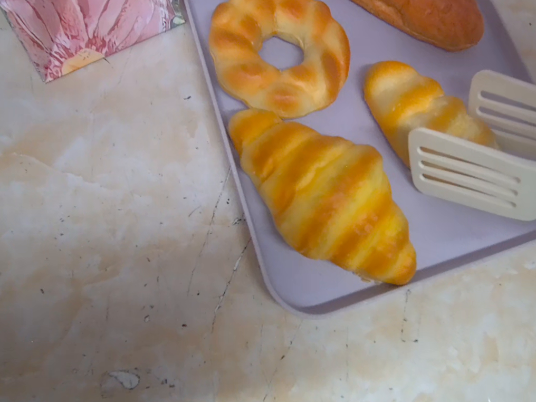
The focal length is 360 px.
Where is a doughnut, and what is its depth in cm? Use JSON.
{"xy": [305, 90], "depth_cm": 24.9}
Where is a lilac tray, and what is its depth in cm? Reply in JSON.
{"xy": [463, 243], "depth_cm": 26.4}
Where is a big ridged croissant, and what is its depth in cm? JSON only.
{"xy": [321, 194], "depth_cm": 20.6}
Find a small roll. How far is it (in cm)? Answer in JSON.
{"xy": [420, 111], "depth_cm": 25.4}
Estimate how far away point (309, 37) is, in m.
0.266
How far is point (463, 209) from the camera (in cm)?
27.2
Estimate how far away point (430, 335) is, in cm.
24.4
